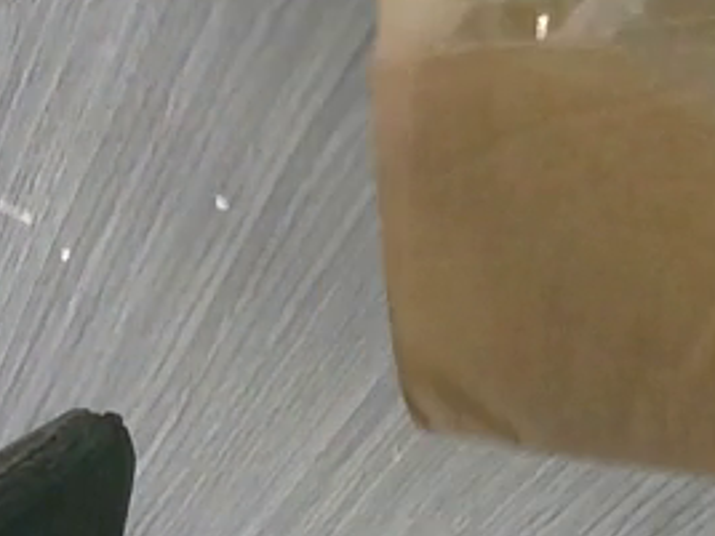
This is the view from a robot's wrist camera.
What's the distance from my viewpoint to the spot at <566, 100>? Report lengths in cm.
about 10.4 centimetres
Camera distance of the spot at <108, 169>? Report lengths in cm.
about 26.3 centimetres
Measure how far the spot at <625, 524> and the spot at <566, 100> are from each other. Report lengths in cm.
about 15.2 centimetres
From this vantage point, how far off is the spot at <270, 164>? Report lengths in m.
about 0.238 metres
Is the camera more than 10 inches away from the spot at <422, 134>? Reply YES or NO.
NO
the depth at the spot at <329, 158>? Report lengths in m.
about 0.230 metres
